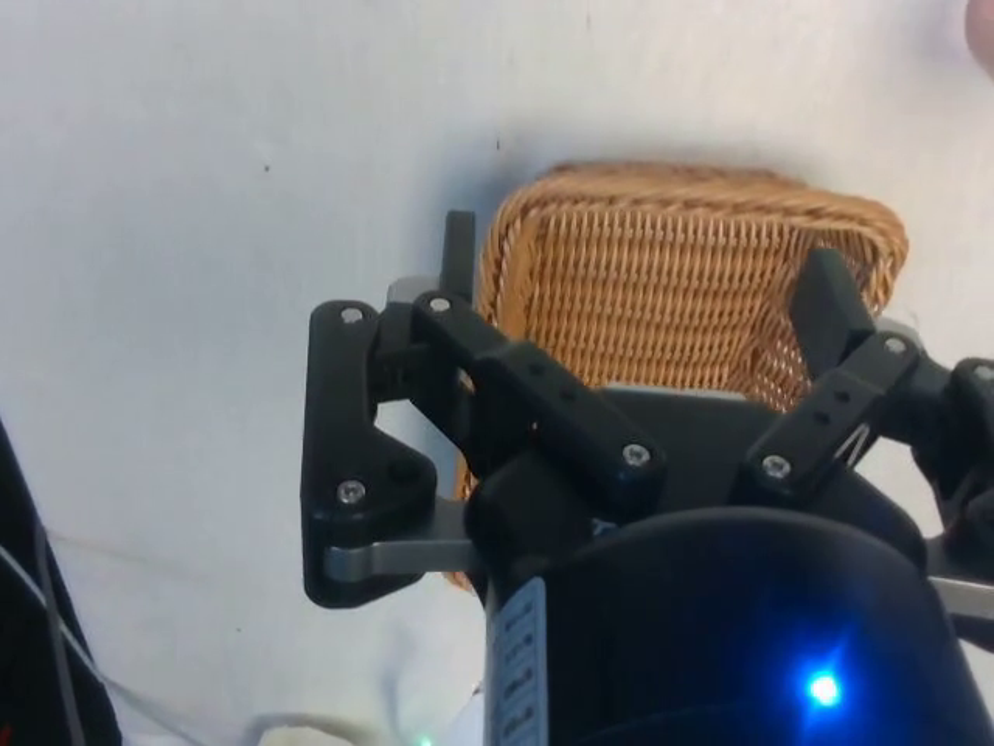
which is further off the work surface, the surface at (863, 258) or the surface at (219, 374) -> The surface at (863, 258).
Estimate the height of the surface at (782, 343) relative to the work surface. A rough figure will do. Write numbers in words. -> Twenty-eight millimetres.
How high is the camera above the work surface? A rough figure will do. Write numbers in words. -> Four hundred eighteen millimetres.
